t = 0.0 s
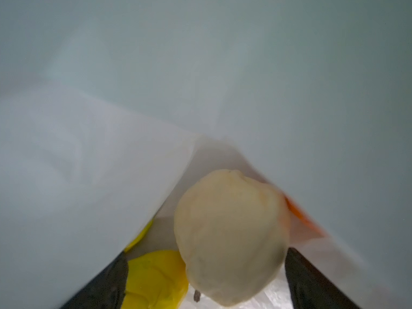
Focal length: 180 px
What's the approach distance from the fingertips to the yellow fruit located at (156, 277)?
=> 1.5 cm
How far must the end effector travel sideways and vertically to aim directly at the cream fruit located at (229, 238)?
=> right: 1.5 cm, up: 0.5 cm
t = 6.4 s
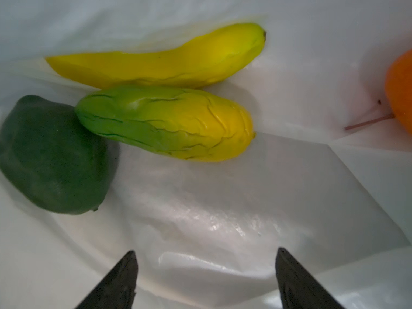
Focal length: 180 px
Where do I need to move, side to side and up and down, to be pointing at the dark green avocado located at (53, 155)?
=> left: 9.7 cm, up: 3.3 cm
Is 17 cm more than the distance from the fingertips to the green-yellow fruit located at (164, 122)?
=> yes
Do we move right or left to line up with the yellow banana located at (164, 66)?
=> left
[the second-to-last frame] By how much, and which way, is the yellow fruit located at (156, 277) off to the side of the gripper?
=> left: 3.1 cm
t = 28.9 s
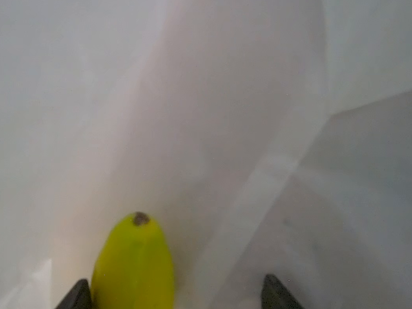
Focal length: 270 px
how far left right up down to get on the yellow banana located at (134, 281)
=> left: 1.2 cm, up: 0.9 cm
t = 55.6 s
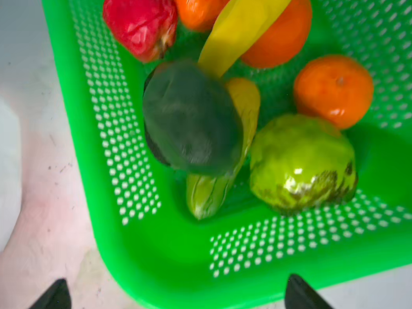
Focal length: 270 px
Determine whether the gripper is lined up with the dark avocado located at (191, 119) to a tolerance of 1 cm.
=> no
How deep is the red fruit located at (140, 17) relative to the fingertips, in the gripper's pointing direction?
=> 19.9 cm
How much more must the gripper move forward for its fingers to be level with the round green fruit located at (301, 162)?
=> 9.5 cm
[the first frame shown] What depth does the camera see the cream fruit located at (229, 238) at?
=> 9.8 cm
